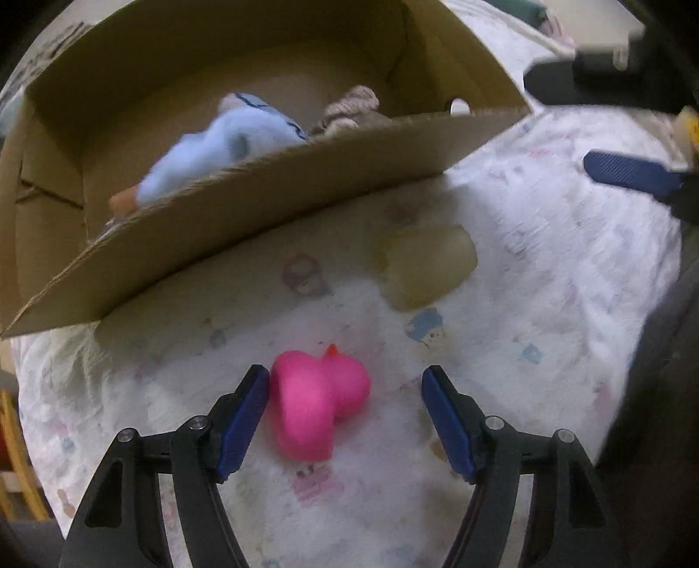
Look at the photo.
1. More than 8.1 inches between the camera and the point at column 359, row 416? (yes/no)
no
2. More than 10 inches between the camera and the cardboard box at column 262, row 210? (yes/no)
no
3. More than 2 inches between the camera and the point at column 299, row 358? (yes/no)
yes
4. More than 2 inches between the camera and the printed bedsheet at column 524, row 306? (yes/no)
yes
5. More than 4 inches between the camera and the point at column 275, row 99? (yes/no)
yes
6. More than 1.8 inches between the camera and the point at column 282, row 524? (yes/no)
yes
